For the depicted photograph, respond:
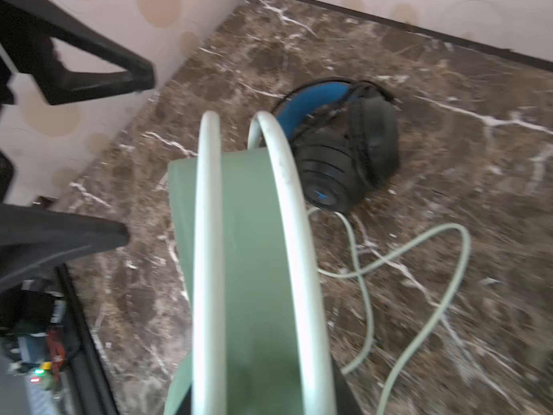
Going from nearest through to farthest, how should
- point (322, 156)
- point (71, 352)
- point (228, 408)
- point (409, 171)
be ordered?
point (228, 408), point (322, 156), point (409, 171), point (71, 352)

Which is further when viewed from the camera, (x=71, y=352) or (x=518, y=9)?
(x=71, y=352)

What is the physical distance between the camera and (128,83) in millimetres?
169

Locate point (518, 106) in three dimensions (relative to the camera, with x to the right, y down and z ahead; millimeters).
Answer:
(307, -121, 349)

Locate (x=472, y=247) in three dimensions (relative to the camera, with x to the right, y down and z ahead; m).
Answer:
(0.220, 0.042, 0.310)

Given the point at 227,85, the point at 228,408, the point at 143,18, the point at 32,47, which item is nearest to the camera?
the point at 228,408

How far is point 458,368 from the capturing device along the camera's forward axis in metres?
0.276

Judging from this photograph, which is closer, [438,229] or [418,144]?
[438,229]

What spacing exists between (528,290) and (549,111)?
0.210 meters

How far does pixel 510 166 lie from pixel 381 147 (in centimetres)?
16.6

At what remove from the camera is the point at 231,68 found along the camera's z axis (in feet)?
1.880

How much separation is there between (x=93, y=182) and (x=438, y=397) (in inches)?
27.13

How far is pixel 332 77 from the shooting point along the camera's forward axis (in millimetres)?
464

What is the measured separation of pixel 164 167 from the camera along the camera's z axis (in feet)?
1.734

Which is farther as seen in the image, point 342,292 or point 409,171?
point 409,171

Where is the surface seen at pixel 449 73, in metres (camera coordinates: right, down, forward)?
(0.252, -0.183, 0.398)

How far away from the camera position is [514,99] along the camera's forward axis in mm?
354

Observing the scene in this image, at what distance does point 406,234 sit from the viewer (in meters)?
0.337

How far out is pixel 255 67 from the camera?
549mm

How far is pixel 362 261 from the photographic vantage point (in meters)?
0.342

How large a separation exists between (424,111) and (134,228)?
51.5 cm

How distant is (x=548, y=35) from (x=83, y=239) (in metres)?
0.558

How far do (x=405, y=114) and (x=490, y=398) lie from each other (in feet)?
1.067
